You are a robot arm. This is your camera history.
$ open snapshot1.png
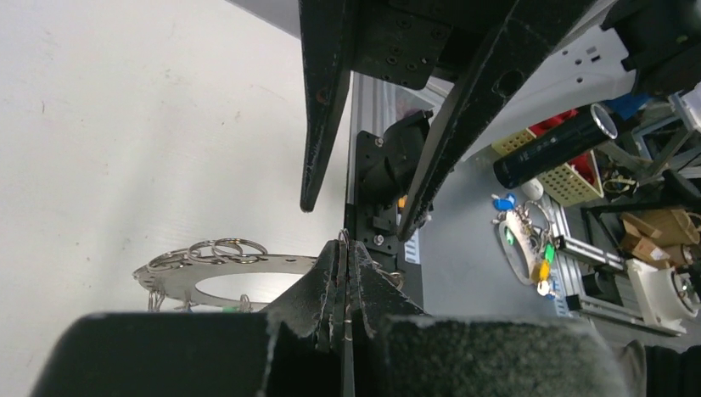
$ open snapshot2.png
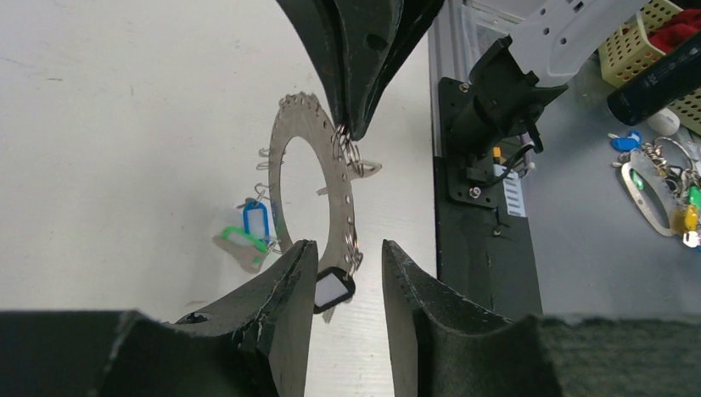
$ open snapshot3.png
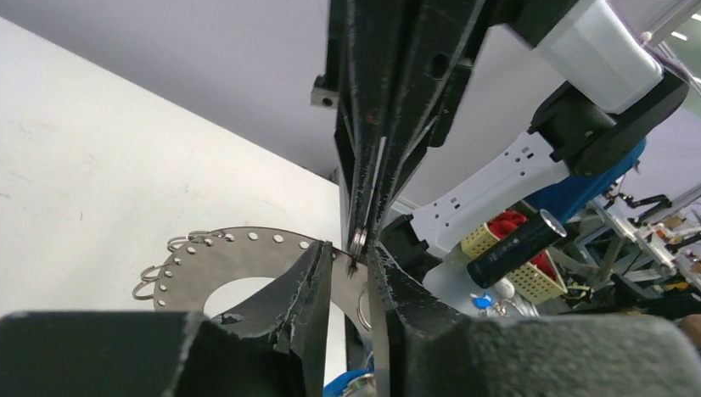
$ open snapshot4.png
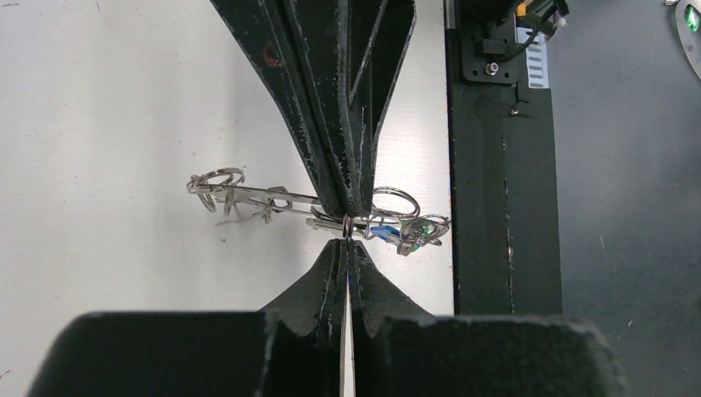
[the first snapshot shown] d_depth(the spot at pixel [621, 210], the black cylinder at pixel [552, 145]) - 85.5in
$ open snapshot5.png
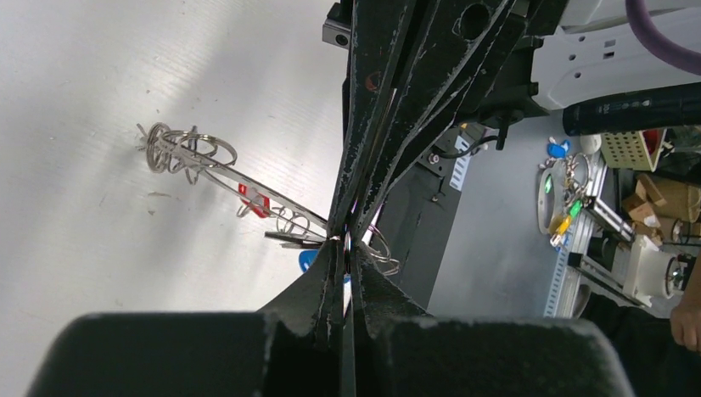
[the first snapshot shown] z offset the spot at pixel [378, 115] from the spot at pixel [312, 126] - 19.1in
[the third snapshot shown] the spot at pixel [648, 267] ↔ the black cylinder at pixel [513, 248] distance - 117.9in
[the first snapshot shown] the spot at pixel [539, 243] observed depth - 28.5in
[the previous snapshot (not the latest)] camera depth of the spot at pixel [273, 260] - 14.0in
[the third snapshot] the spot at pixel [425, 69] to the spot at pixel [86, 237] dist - 15.8in
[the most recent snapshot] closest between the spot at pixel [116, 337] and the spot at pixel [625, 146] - the spot at pixel [116, 337]
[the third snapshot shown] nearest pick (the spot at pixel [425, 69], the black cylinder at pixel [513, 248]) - the spot at pixel [425, 69]
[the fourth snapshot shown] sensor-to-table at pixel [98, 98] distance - 13.2in
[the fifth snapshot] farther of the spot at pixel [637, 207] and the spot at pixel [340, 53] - the spot at pixel [637, 207]
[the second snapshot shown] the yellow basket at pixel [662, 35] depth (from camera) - 26.5in
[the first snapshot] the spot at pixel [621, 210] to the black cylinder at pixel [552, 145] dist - 110.1in
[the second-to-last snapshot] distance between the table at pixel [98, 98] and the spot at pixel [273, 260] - 8.6in
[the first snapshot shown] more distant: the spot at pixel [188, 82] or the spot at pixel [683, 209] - the spot at pixel [683, 209]
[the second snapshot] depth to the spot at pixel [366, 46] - 5.0in
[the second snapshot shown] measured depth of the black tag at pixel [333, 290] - 8.0in
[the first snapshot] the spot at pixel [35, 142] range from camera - 13.5in
